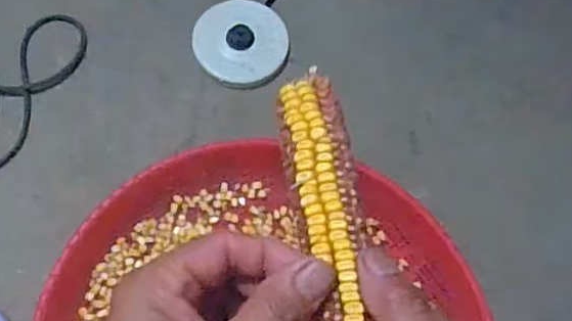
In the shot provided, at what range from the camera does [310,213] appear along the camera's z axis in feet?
0.939

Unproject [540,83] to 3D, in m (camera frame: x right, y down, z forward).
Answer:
(0.324, -0.101, 0.843)

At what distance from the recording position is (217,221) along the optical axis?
2.419 feet

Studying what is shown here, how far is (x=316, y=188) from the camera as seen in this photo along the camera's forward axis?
0.290 meters

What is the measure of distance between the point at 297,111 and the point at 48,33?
59.3cm

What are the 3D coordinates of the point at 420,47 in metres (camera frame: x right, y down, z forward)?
(0.180, -0.155, 0.869)

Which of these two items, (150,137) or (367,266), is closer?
(367,266)

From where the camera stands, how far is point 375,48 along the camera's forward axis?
34.16 inches

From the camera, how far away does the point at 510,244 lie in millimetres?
801

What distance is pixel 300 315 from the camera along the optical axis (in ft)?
0.870

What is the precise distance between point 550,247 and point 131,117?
1.716 feet

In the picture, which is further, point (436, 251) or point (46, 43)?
point (46, 43)

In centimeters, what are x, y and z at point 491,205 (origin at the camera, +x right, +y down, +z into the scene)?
(25.1, 5.4, 82.0)

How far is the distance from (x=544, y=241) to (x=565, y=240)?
22 mm

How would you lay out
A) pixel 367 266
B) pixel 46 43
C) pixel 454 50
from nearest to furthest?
1. pixel 367 266
2. pixel 46 43
3. pixel 454 50

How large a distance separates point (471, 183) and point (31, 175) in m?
0.543

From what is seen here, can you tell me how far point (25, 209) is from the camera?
723 mm

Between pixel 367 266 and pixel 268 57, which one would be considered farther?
pixel 268 57

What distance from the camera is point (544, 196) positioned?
2.645ft

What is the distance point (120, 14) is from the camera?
0.812 m

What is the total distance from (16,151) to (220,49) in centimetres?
28.1

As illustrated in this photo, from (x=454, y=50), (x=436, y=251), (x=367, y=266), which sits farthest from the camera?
(x=454, y=50)

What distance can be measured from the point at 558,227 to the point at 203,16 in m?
0.503
